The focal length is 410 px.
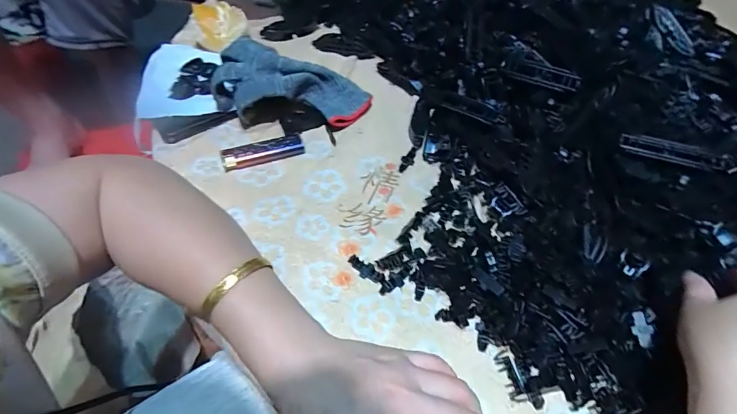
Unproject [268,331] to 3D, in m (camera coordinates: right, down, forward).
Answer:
(-0.062, 0.077, 0.251)

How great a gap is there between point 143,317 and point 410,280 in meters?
0.534

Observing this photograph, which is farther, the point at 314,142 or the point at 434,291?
the point at 314,142

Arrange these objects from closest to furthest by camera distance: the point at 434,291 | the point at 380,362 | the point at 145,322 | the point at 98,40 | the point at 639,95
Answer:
the point at 380,362 → the point at 434,291 → the point at 639,95 → the point at 145,322 → the point at 98,40

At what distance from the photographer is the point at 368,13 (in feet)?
1.871

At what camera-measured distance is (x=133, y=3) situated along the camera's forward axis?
95.4 centimetres

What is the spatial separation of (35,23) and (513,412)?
8.114ft

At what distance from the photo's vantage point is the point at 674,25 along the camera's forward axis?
0.492 meters

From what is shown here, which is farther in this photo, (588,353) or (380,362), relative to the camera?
(588,353)

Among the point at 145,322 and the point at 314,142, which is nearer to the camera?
the point at 314,142

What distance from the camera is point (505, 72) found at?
16.47 inches

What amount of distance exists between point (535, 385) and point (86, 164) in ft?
1.152

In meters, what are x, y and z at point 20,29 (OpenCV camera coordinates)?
(-1.591, -0.811, 1.857)

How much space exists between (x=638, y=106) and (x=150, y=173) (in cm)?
44.2

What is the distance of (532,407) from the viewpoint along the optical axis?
284 millimetres

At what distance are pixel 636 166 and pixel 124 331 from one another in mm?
739

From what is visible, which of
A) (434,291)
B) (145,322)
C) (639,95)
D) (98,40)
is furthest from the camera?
(98,40)

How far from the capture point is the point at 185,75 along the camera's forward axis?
45.4 cm

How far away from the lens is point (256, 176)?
391 mm

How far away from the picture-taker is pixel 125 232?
0.283 metres

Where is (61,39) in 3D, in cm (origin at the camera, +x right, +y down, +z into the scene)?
(-61.9, -33.9, 81.9)

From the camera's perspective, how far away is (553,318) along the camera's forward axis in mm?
305

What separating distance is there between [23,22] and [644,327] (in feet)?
8.302
